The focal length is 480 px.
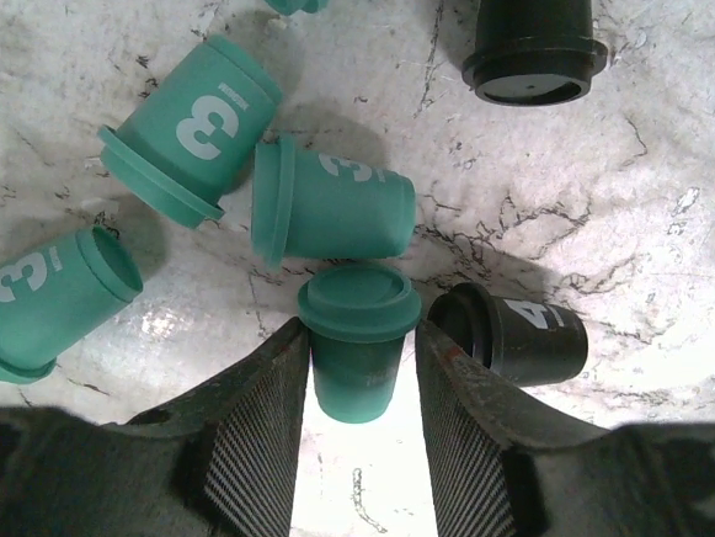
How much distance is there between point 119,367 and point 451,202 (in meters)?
0.122

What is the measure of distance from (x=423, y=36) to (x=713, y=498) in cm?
13.8

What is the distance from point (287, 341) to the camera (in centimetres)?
12.4

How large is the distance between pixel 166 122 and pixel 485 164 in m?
0.093

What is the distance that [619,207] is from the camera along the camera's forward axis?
15.9cm

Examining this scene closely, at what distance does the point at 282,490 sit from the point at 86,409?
3.30 inches

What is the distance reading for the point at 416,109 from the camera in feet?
0.478

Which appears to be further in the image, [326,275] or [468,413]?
[326,275]

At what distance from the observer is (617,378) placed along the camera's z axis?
17.6 centimetres

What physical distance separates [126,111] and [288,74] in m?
0.048

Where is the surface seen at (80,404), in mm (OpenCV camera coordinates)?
(-94, 46, 164)

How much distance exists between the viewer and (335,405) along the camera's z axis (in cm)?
14.2

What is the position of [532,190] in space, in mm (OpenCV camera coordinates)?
(57, -25, 155)

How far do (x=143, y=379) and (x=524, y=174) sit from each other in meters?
0.144

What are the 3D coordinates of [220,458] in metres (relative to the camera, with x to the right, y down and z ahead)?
(-0.022, 0.030, 0.077)

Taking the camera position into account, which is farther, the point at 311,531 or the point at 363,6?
the point at 311,531

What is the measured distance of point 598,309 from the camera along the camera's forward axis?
0.168 meters

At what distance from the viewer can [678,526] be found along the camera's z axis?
0.107 feet

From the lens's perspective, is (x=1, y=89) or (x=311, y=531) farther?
(x=311, y=531)

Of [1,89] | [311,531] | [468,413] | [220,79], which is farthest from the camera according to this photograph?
[311,531]

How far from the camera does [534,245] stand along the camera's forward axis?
0.525 ft

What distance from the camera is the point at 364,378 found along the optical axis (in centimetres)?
13.3

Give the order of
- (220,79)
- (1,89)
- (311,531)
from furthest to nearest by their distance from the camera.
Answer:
1. (311,531)
2. (1,89)
3. (220,79)
